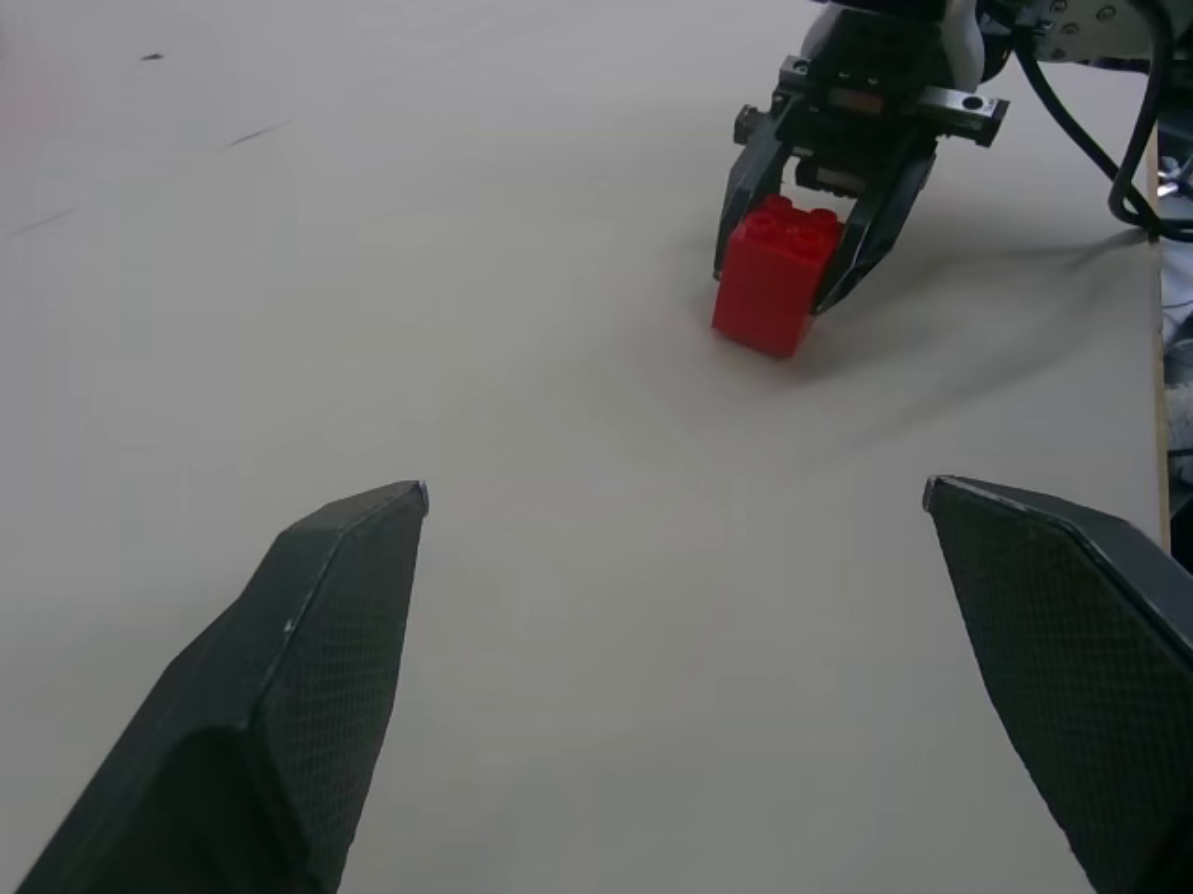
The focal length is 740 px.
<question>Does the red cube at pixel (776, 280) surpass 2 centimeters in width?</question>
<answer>yes</answer>
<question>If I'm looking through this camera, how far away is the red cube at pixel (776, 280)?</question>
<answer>23.6 centimeters</answer>
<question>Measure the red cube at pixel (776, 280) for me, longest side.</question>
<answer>4.7 centimeters</answer>
